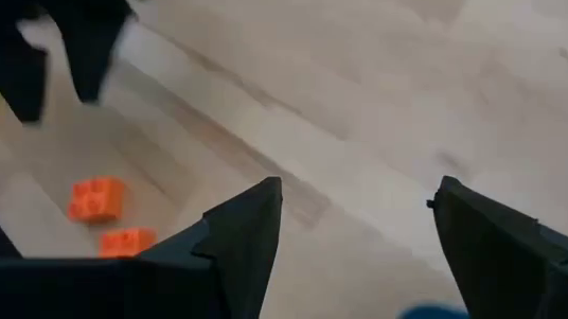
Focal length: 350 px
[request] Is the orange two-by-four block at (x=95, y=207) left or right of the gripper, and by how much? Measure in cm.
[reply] left: 19.5
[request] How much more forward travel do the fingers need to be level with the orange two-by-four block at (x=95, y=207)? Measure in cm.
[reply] 13.5
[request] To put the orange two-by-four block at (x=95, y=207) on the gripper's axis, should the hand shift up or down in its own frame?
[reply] down
